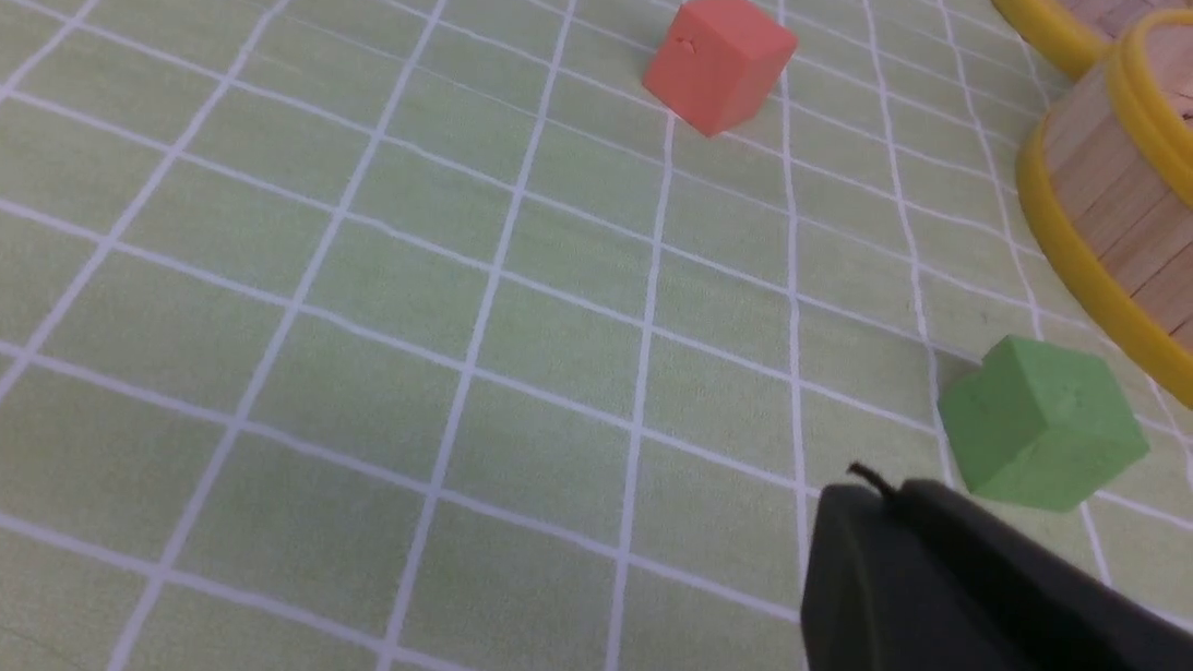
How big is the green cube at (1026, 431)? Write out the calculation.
True span ≈ 5.4 cm
Edges: (961, 479), (1110, 371)
Span in pixels = √((1110 − 961)² + (479 − 371)²) = 184 px
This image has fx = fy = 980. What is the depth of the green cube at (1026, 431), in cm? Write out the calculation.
Distance = focal length × true span / span in pixels = 980 × 5.4 / 184 = 28.8 cm
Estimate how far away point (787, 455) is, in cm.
27.9
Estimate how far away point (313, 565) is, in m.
0.210
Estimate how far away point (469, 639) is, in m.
0.210
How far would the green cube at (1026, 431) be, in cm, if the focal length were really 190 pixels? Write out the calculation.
Distance = focal length × true span / span in pixels = 190 × 5.4 / 184 = 5.6 cm
